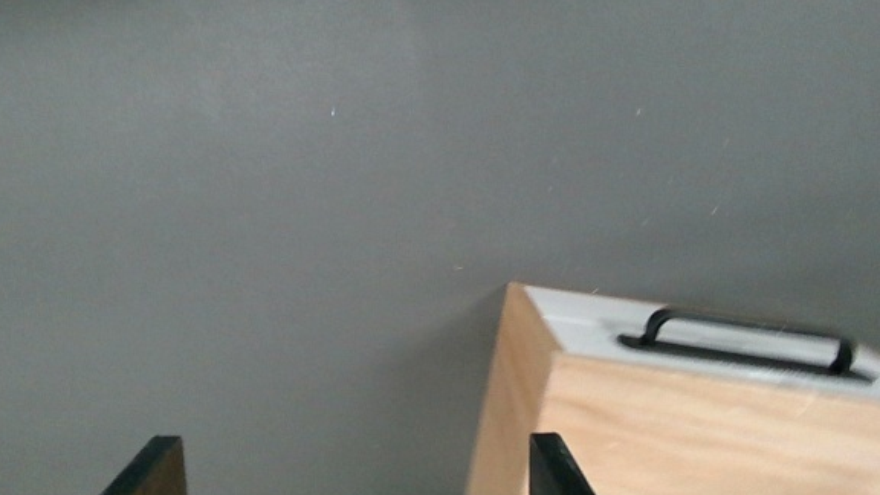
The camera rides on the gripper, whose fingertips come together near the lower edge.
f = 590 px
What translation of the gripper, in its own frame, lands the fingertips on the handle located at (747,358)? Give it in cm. right: 29.4; down: 5.3; forward: 30.7
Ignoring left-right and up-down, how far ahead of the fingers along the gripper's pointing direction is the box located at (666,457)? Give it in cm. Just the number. 25.9
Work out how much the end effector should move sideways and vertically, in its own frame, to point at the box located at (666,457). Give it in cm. right: 20.9; down: 11.4
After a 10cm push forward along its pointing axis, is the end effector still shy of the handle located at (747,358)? yes
